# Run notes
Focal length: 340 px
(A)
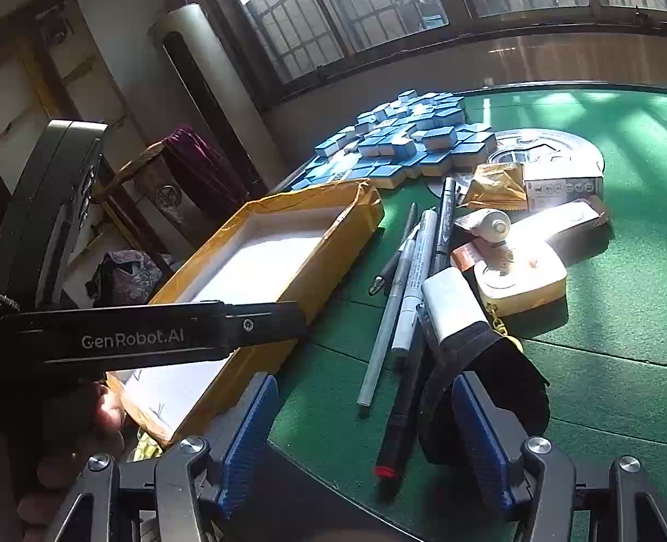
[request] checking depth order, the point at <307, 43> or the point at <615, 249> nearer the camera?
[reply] The point at <615, 249>, by the look of it.
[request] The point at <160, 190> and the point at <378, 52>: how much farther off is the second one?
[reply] Roughly 14.7 inches farther from the camera.
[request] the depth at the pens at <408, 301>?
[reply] I'd estimate 8.8 inches.
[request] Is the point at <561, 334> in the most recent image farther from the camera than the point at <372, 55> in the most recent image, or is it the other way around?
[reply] The point at <372, 55> in the most recent image is farther.
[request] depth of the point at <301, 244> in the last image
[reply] Depth: 15.0 inches.
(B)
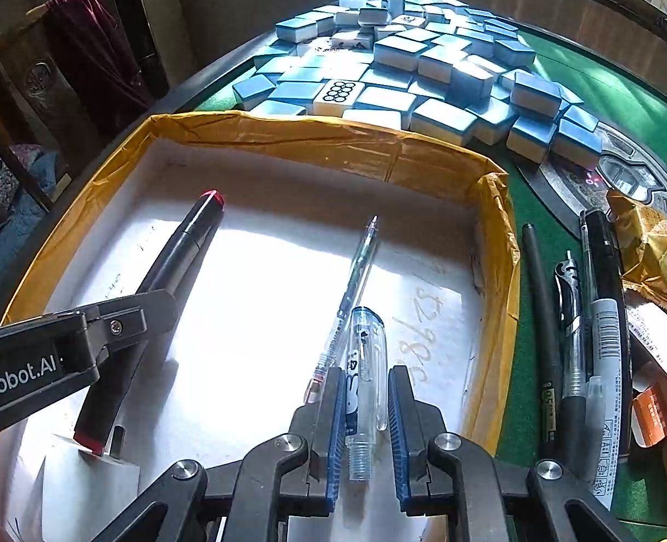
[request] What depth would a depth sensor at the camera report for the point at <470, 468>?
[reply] The camera is 2.5 inches from the point at <470, 468>.
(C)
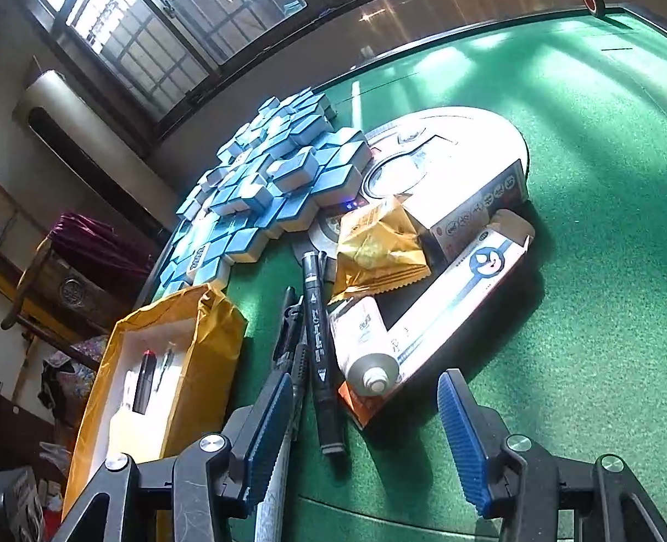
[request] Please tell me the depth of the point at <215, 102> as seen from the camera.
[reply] About 55.8 inches.
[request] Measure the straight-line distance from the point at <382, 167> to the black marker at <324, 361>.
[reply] approx 7.9 inches
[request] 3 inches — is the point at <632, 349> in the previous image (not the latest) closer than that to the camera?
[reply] No
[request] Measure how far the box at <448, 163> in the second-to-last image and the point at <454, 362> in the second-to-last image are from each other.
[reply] Somewhere around 3.6 inches.
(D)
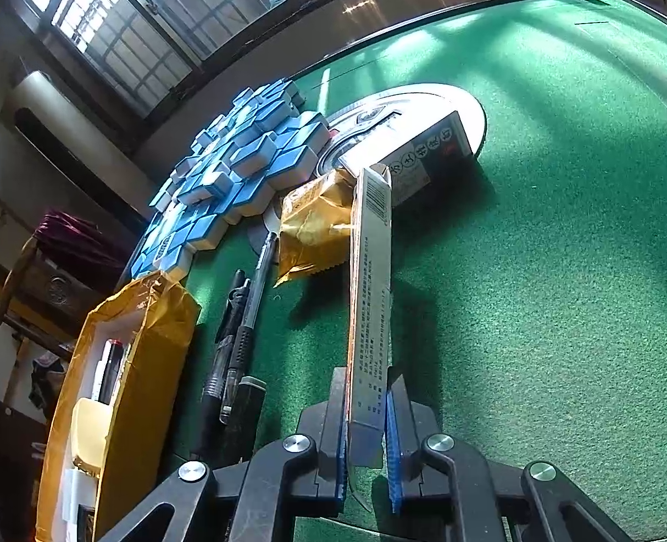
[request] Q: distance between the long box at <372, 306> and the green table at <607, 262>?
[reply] I'd say 4.3 inches.
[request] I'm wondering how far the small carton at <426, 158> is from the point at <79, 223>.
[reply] It comes to 48.8 inches.
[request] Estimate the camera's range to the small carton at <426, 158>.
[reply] Depth: 7.6 inches.
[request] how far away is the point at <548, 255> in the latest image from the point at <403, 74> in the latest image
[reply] That's roughly 12.1 inches.
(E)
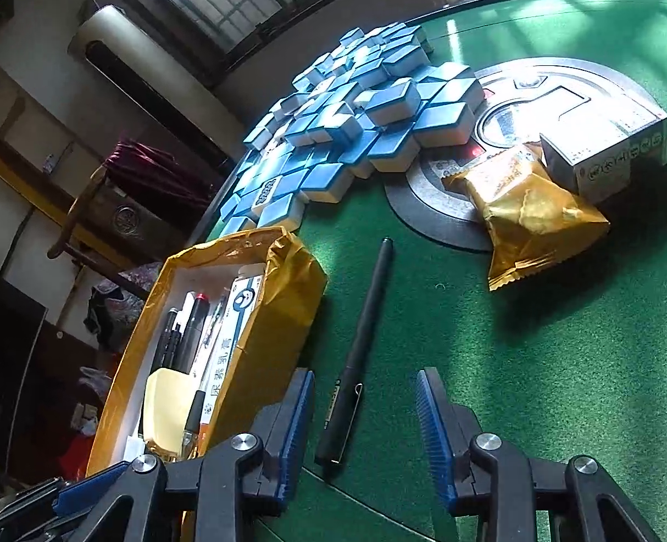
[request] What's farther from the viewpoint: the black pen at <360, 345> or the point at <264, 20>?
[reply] The point at <264, 20>.
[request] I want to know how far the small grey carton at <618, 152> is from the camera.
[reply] Close to 4.5 inches.
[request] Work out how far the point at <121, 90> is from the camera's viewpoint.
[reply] The depth is 52.5 inches.
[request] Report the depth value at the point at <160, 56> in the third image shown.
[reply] Depth: 57.0 inches.
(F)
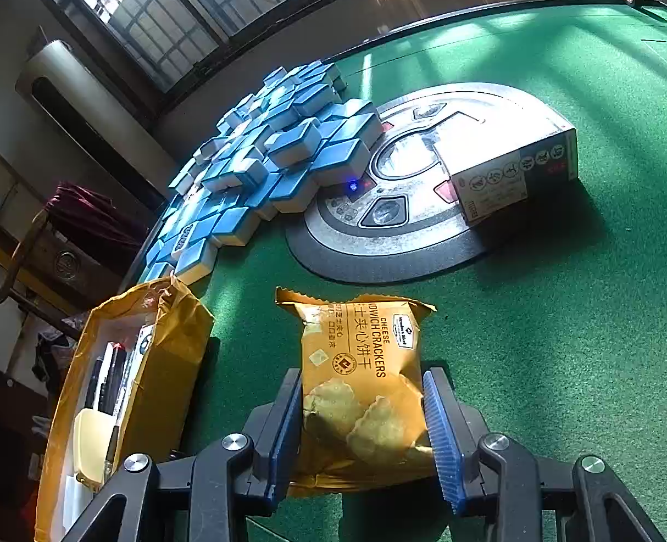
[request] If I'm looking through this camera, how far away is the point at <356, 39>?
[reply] About 43.0 inches from the camera.
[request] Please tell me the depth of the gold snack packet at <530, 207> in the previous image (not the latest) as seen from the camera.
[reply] It's roughly 5.3 inches from the lens.
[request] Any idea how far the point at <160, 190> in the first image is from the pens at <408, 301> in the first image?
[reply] Roughly 43.7 inches in a straight line.
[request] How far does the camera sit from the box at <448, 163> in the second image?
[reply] Estimated at 5.9 inches.
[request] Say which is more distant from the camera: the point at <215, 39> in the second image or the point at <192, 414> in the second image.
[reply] The point at <215, 39> in the second image is further.
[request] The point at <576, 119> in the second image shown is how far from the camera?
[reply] I'd say 8.3 inches.
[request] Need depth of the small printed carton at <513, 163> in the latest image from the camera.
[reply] The camera is 5.8 inches from the small printed carton at <513, 163> in the latest image.
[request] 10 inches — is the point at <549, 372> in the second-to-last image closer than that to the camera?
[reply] Yes
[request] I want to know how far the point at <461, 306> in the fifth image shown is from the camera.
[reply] Close to 6.5 inches.
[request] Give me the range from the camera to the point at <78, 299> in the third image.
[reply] About 34.4 inches from the camera.
